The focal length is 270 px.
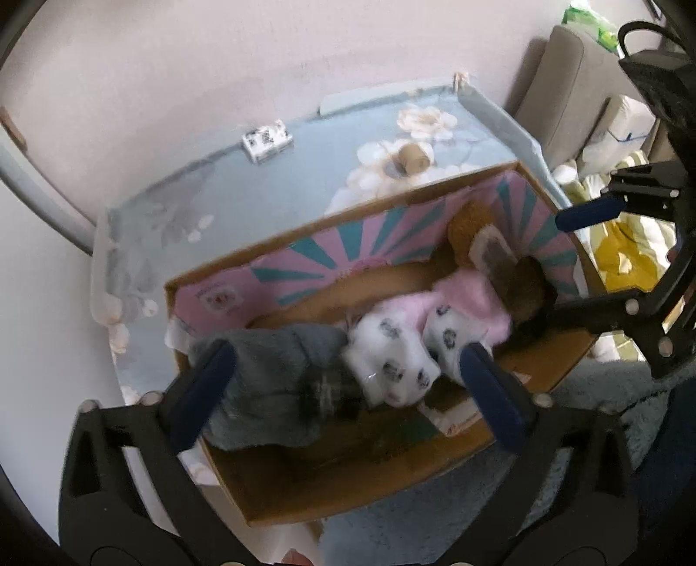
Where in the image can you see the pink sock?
(474, 301)

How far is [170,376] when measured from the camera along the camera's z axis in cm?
22.6

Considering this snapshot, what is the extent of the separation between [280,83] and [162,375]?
0.38 metres

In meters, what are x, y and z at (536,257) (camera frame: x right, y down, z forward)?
(0.195, -0.029, 0.226)

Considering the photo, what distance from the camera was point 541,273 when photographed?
0.720 ft

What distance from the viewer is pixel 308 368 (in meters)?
0.15

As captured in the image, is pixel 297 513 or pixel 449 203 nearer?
pixel 297 513

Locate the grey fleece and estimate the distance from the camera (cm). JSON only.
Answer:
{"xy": [270, 384], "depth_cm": 14.3}

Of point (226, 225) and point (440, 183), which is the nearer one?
point (440, 183)

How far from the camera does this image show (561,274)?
20.7cm

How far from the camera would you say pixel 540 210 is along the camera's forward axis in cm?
19.5

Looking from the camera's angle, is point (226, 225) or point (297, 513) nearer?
point (297, 513)

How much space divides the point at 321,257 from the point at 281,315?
7.1 cm

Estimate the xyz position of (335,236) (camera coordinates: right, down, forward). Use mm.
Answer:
(-9, -37, 199)

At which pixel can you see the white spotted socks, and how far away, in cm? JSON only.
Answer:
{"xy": [391, 361], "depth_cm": 15.8}

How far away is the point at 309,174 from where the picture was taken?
316mm

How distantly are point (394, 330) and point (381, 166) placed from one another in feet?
0.81

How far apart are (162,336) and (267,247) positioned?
17.3cm

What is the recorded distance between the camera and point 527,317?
21.0 cm

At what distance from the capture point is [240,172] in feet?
1.03
